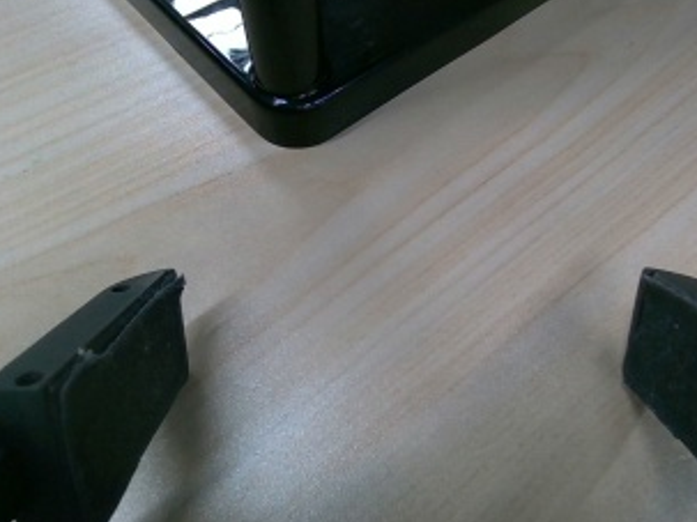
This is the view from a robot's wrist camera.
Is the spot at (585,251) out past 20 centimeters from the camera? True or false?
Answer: false
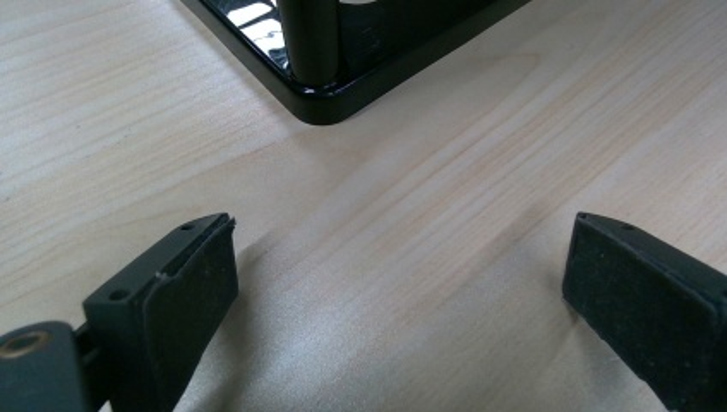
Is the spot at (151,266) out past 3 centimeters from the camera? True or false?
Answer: true
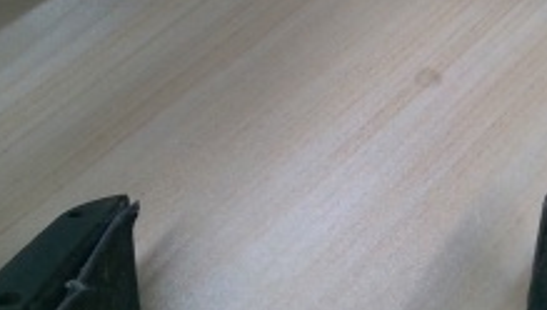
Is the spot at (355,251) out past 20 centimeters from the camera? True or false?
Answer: false
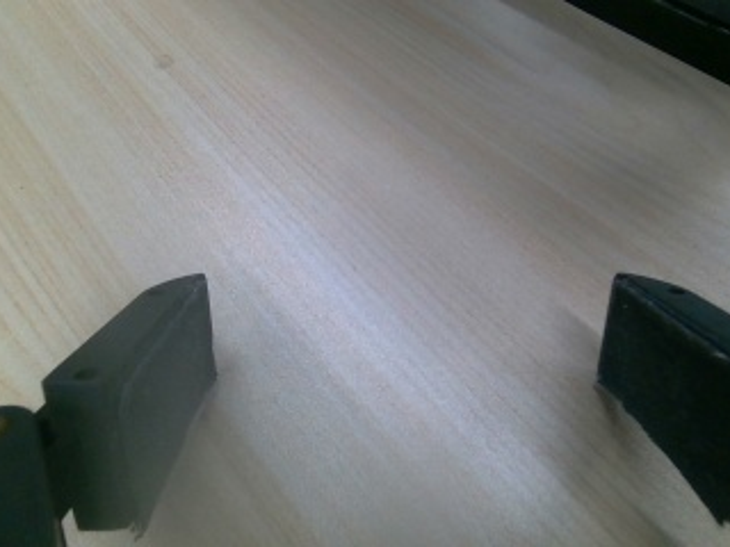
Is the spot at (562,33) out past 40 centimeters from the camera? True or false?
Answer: false
